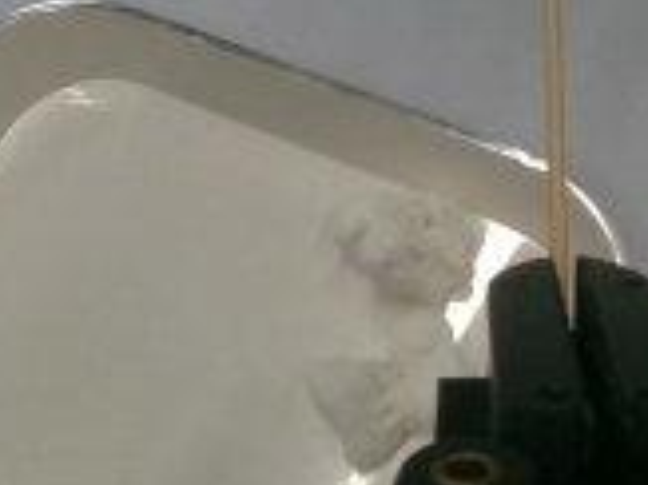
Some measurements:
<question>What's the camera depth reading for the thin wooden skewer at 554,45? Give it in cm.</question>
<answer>18.4 cm</answer>
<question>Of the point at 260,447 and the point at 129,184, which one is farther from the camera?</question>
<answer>The point at 129,184</answer>
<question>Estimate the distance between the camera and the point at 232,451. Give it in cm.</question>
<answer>16.4 cm</answer>
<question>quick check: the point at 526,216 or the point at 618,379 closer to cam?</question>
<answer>The point at 618,379</answer>
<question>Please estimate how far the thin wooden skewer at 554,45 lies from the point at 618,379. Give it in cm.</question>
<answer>12.3 cm</answer>
